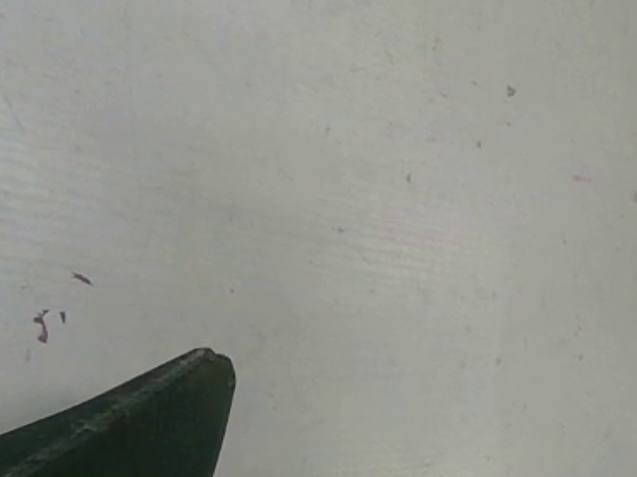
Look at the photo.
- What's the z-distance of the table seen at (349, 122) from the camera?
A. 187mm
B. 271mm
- B. 271mm
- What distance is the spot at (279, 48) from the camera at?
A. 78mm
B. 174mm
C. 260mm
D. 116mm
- C. 260mm
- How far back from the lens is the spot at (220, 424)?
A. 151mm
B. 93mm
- A. 151mm
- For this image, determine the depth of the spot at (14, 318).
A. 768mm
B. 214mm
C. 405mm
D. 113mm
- B. 214mm
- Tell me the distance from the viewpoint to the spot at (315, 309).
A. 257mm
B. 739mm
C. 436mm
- A. 257mm
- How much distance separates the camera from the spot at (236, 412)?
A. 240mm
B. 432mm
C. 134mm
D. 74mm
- A. 240mm
